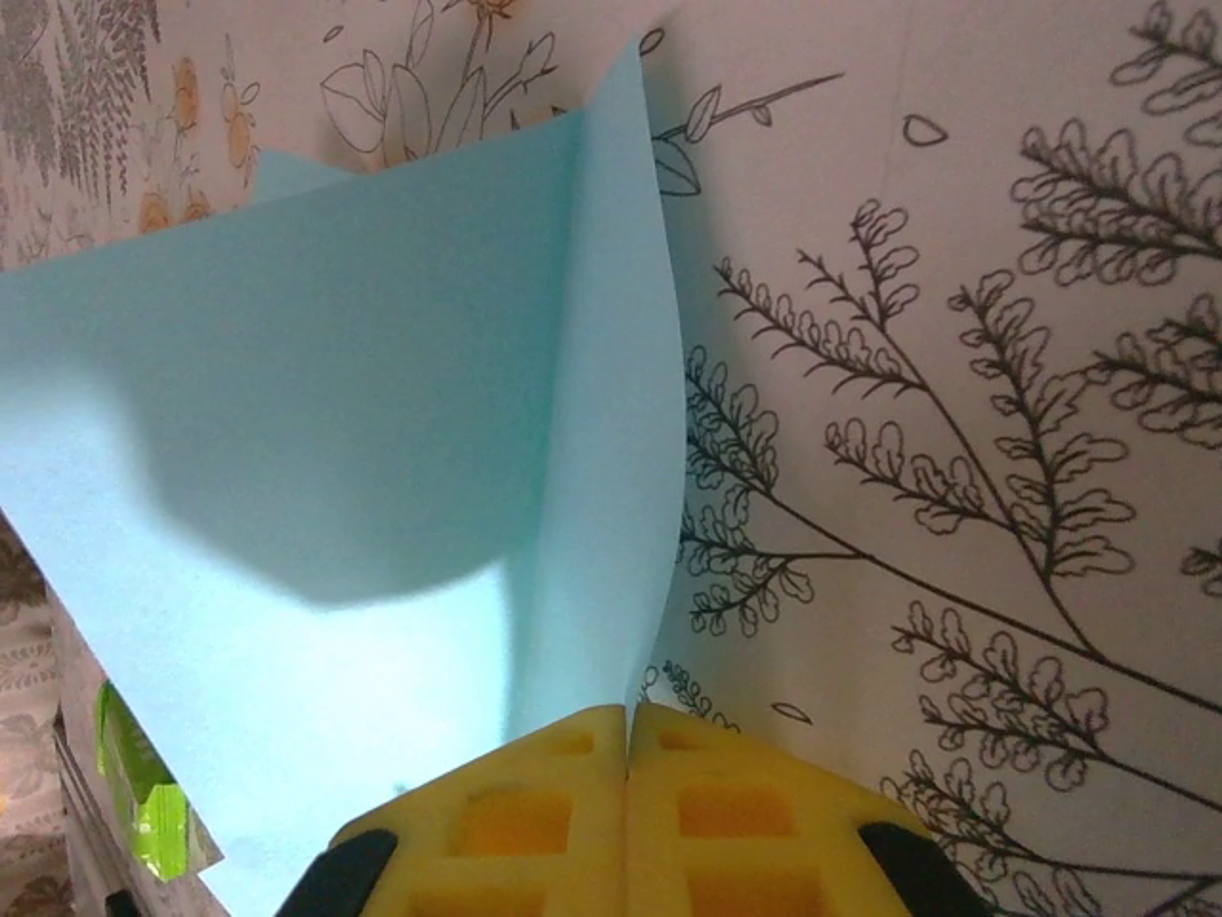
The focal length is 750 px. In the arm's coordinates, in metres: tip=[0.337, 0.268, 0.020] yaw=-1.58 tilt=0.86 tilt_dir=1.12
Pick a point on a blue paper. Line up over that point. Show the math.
Blue paper: pixel (340, 444)
Where the gripper would land: (662, 724)
Gap right in the image ~ -0.025 m
Gap up in the image ~ 0.038 m
Image right, in the arm's axes = (cos(yaw), sin(yaw)) = (cos(-1.58), sin(-1.58)) = (-0.009, -1.000)
Image up, in the arm's axes = (-sin(yaw), cos(yaw)) = (1.000, -0.009)
Move = gap right * image right + gap up * image up = -0.025 * (-0.009, -1.000) + 0.038 * (1.000, -0.009) = (0.038, 0.025) m
New position = tip + move = (0.337, 0.268) + (0.038, 0.025) = (0.375, 0.293) m
Length of the move = sqrt(0.038**2 + 0.025**2) = 0.045 m
Lined up already (within 0.02 m)? 0.045 >= 0.02, so no
